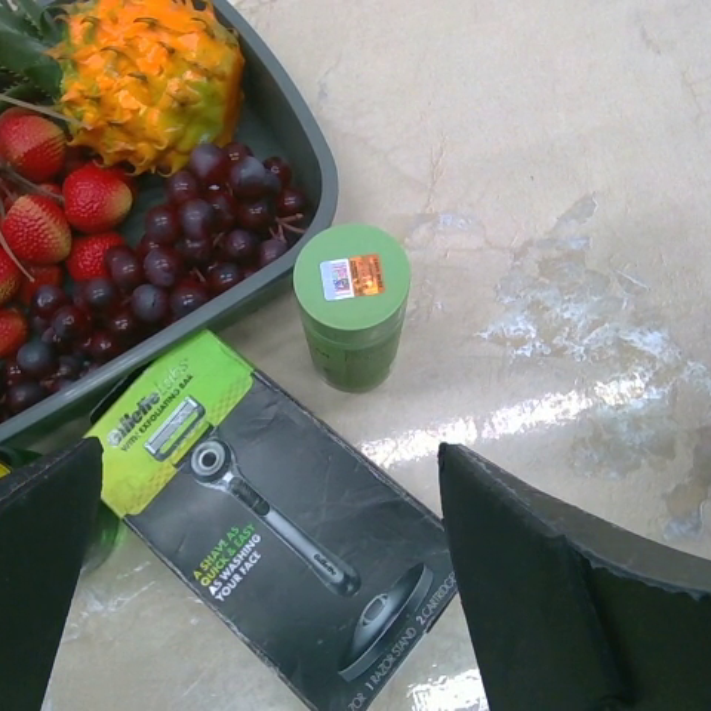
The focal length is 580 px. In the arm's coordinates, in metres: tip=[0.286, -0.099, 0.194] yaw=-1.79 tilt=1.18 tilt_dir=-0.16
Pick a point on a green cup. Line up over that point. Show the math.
Green cup: at (351, 270)
Where the gripper would land: (313, 503)
Error right in the picture ≈ 0.022 m
Error up in the picture ≈ 0.090 m
Picture right, in the arm's axes = (cos(yaw), sin(yaw)) = (cos(-1.79), sin(-1.79)) = (-0.217, -0.976)
Picture up, in the arm's axes = (-sin(yaw), cos(yaw)) = (0.976, -0.217)
Move = error right × picture right + error up × picture up = 0.022 × (-0.217, -0.976) + 0.090 × (0.976, -0.217) = (0.083, -0.041) m
Goal = tip + move = (0.286, -0.099) + (0.083, -0.041) = (0.369, -0.140) m
Length of the move = √(0.083² + (-0.041)²) = 0.093 m
Already lined up (within 0.02 m)? 0.093 ≥ 0.02, so no
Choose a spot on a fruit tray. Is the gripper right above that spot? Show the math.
Fruit tray: at (279, 125)
Where the gripper would land: (313, 503)
Error right in the picture ≈ -0.020 m
Error up in the picture ≈ 0.225 m
Picture right, in the arm's axes = (cos(yaw), sin(yaw)) = (cos(-1.79), sin(-1.79)) = (-0.217, -0.976)
Picture up, in the arm's axes = (-sin(yaw), cos(yaw)) = (0.976, -0.217)
Move = error right × picture right + error up × picture up = -0.020 × (-0.217, -0.976) + 0.225 × (0.976, -0.217) = (0.224, -0.029) m
Goal = tip + move = (0.286, -0.099) + (0.224, -0.029) = (0.510, -0.128) m
Length of the move = √(0.224² + (-0.029)²) = 0.226 m
Lined up (within 0.02 m)? 0.226 ≥ 0.02, so no
